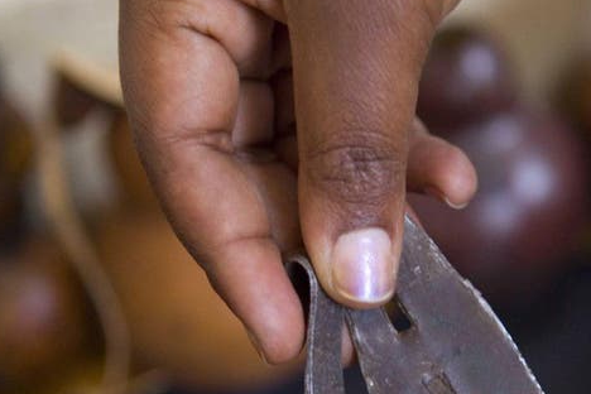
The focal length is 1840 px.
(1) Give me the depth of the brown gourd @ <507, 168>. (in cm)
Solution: 75.0cm.
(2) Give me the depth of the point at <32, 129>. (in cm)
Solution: 73.9cm.
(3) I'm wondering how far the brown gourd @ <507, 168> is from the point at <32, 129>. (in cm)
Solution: 19.2cm.
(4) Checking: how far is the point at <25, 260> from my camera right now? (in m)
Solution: 0.733m.
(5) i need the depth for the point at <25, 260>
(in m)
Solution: 0.733m.
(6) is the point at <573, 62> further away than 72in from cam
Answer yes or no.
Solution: No.
